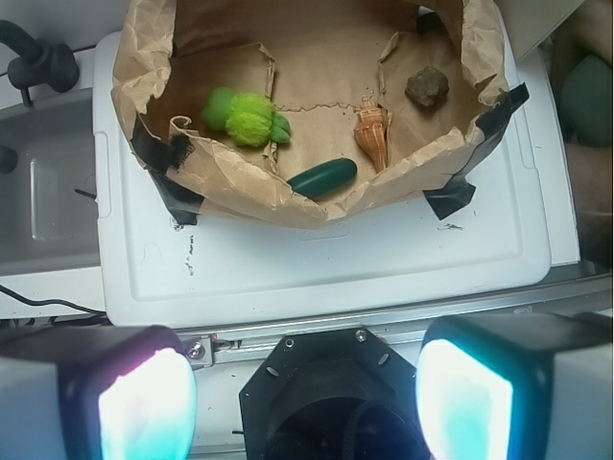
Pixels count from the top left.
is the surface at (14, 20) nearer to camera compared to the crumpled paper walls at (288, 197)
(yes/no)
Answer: No
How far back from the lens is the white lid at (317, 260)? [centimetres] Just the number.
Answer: 28.7
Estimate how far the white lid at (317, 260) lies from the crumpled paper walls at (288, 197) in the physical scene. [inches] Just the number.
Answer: 5.1
